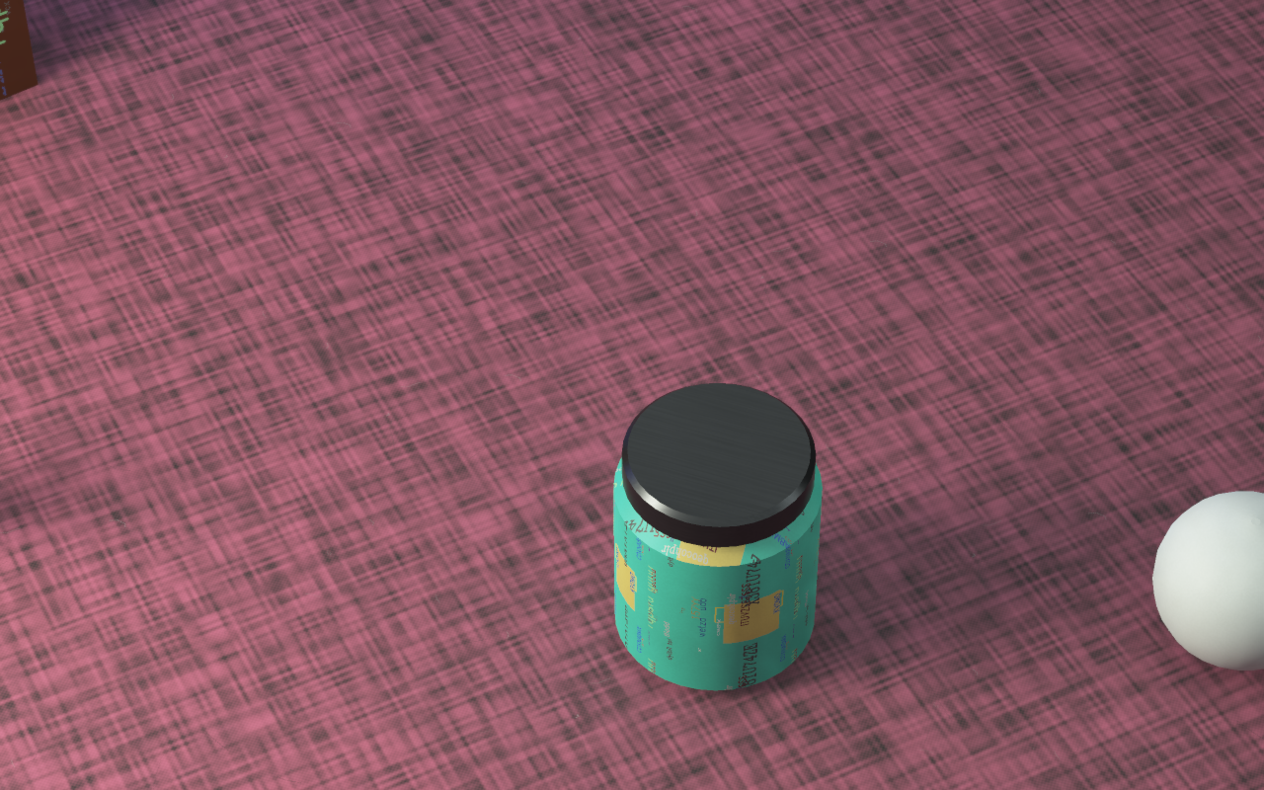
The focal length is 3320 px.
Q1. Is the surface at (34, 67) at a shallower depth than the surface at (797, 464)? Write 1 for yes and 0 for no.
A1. 0

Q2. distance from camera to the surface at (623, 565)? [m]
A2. That's 1.22 m.

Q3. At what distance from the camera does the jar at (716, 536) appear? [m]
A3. The camera is 1.17 m from the jar at (716, 536).

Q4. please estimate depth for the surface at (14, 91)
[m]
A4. It's 1.47 m away.

